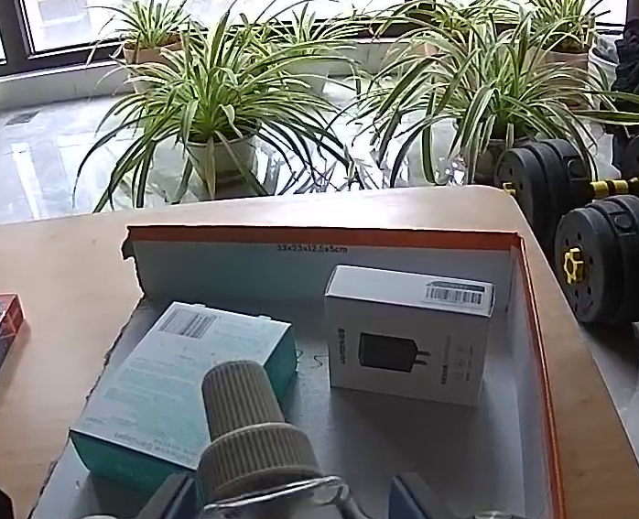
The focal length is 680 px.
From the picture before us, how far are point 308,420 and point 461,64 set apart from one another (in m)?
1.00

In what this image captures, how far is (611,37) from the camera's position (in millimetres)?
1438

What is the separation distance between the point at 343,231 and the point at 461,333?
0.10 meters

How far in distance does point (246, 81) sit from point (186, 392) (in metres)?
1.04

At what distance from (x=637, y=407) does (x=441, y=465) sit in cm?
63.4

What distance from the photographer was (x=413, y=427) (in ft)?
1.03

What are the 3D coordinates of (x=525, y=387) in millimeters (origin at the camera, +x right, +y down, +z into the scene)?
(97, 58, 306)

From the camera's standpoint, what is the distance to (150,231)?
1.309 feet

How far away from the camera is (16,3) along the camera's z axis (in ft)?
5.97

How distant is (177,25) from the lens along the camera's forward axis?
1.65 meters

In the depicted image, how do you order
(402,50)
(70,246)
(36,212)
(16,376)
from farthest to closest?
(402,50) → (36,212) → (70,246) → (16,376)

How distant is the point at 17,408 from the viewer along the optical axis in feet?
1.13

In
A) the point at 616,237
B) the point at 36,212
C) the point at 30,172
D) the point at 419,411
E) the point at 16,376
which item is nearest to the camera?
the point at 419,411

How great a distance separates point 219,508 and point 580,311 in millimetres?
898

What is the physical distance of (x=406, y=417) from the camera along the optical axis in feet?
1.05

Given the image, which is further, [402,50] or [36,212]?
[402,50]

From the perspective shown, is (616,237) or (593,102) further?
(593,102)

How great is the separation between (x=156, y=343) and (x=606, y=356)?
2.450 feet

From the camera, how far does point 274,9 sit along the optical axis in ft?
6.15

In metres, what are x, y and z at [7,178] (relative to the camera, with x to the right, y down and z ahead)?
(-0.747, -0.210, 1.526)

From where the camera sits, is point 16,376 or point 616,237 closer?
point 16,376

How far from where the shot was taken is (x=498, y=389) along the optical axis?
1.087ft

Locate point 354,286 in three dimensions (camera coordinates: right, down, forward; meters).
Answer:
(0.016, 0.013, 0.314)
